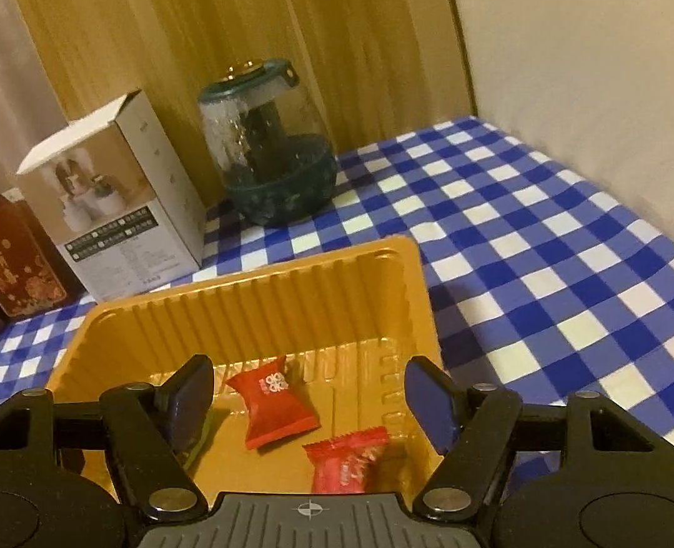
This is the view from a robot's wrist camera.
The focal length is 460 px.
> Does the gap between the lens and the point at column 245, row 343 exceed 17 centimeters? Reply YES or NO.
YES.
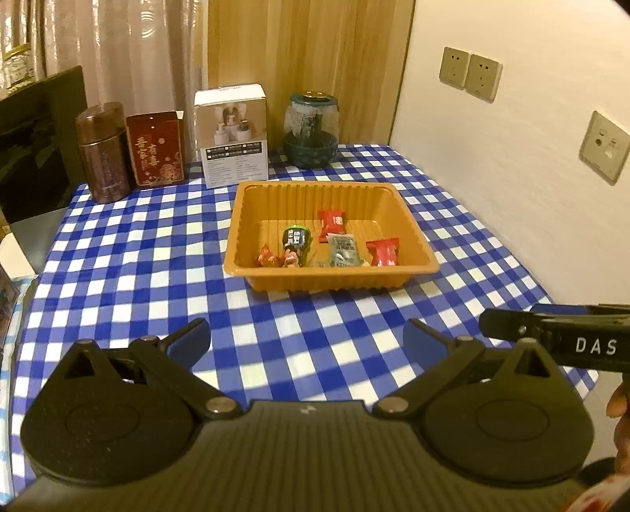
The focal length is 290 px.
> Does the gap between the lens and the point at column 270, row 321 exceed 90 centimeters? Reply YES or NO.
NO.
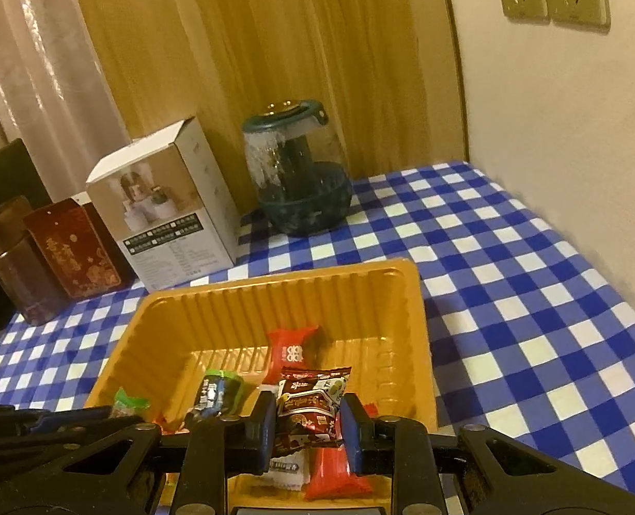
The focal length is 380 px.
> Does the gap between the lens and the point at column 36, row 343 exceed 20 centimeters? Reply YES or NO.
YES.
